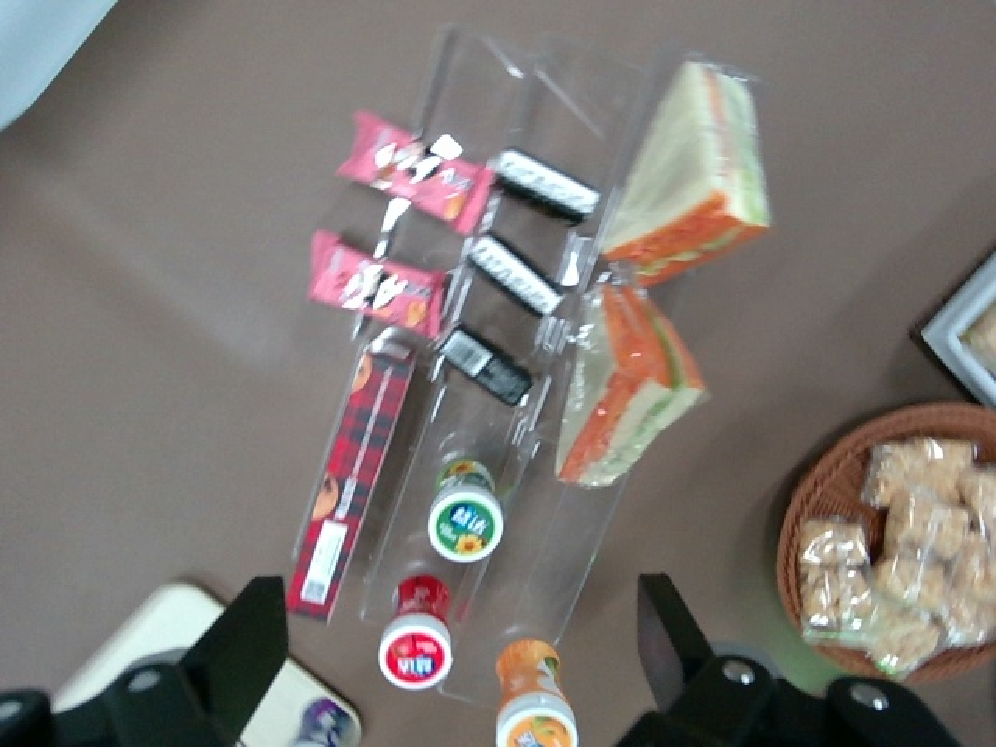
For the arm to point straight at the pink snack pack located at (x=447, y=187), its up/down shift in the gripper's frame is 16.2 centimeters up.
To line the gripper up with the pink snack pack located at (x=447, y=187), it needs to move 3.9 centimeters to the left.
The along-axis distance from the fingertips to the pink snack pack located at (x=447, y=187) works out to 36.3 centimeters.
